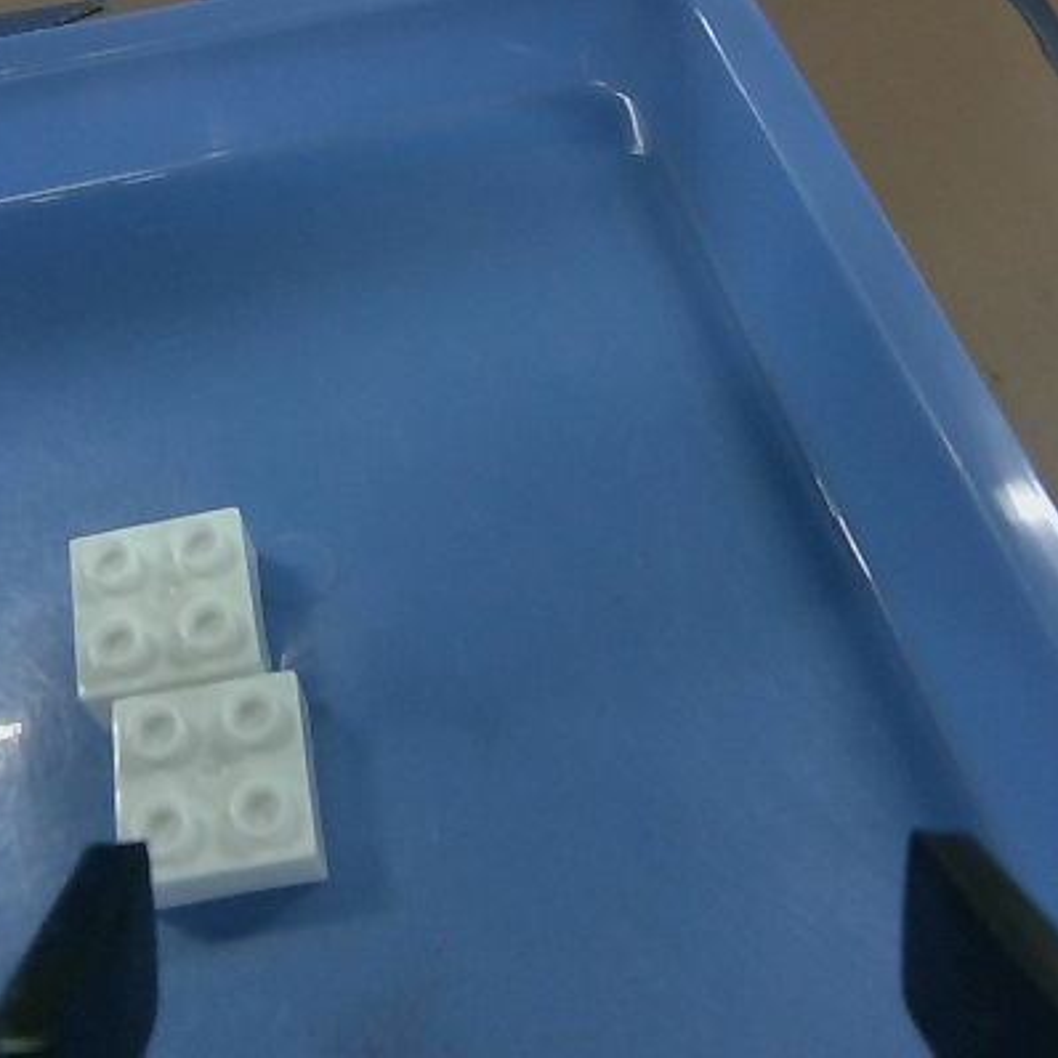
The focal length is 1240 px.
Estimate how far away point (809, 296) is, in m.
0.252
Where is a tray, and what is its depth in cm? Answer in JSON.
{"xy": [482, 267], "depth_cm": 28.5}
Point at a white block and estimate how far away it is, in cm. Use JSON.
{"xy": [208, 758], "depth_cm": 20.7}
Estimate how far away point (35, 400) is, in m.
0.270
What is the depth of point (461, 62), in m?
0.306
